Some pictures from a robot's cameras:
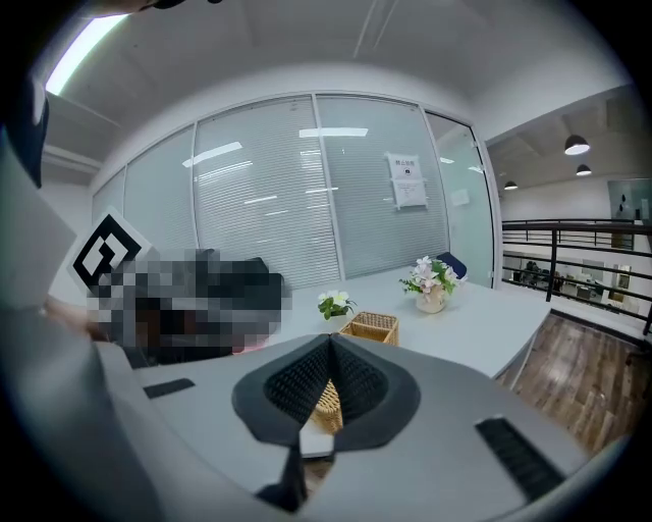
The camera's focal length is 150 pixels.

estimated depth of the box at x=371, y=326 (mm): 378
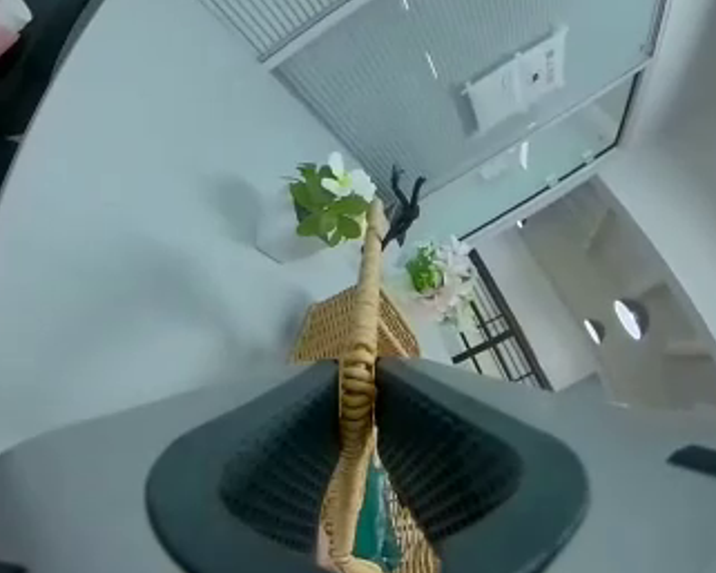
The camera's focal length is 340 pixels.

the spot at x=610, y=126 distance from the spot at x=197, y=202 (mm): 2598
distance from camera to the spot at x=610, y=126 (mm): 1808
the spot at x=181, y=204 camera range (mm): 292
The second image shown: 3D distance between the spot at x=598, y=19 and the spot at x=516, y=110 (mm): 529
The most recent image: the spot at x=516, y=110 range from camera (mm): 1260
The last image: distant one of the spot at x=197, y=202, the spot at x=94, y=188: spot at x=197, y=202
